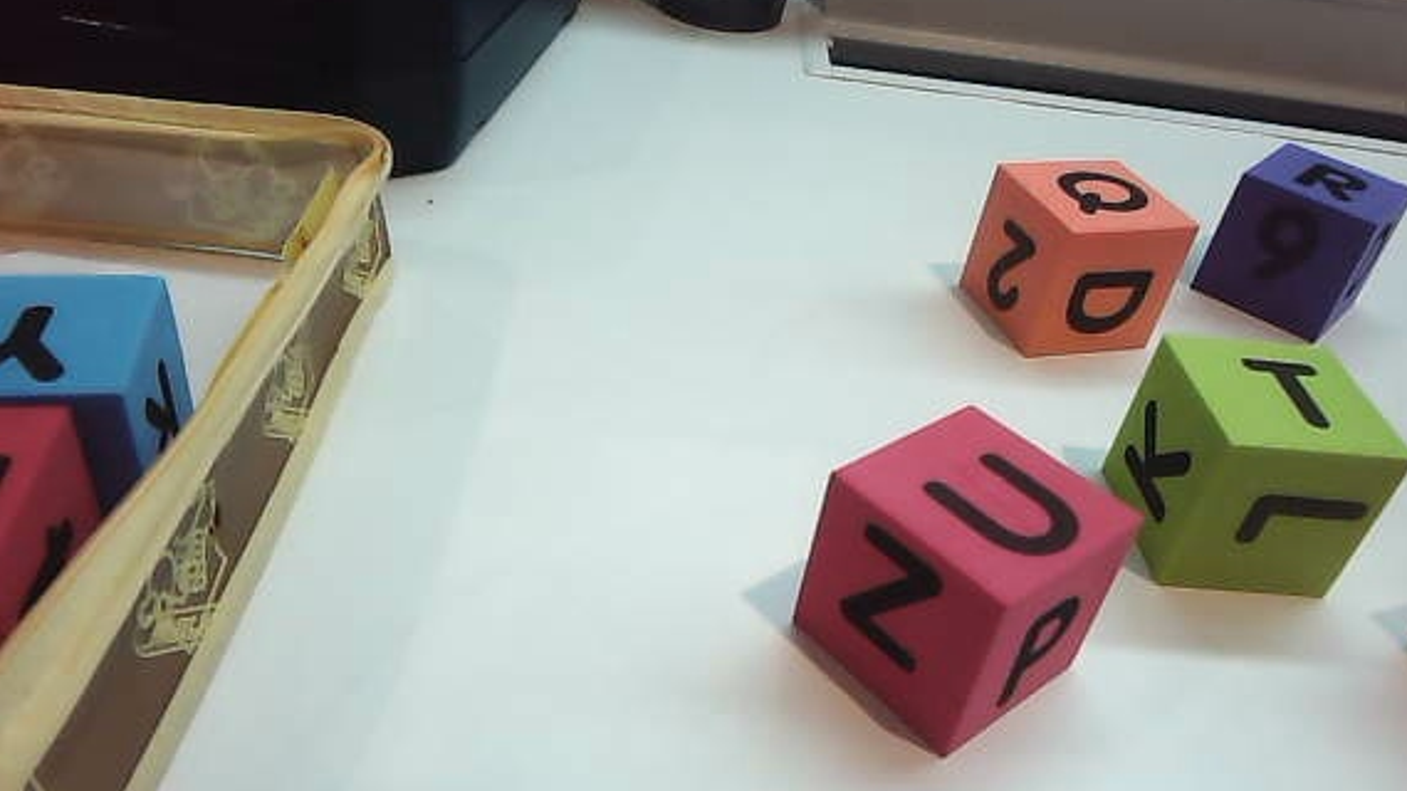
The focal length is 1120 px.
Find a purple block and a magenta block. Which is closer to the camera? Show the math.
Purple block: at (1309, 221), depth ~ 41.1 cm
Magenta block: at (963, 559), depth ~ 23.3 cm
Depths: 23.3 < 41.1
Answer: magenta block
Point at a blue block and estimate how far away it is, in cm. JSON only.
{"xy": [90, 344], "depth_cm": 25.3}
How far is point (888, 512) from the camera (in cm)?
24.2
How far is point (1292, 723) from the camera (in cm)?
27.5
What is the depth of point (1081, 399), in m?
0.378
